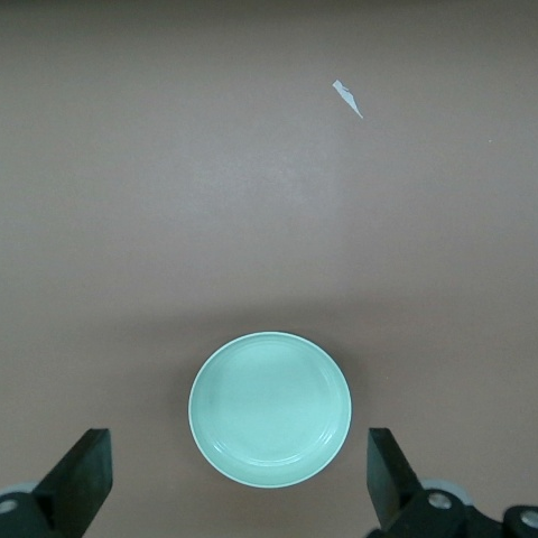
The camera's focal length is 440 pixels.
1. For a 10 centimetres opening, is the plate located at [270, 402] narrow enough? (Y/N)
N
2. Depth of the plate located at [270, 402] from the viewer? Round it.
54 centimetres
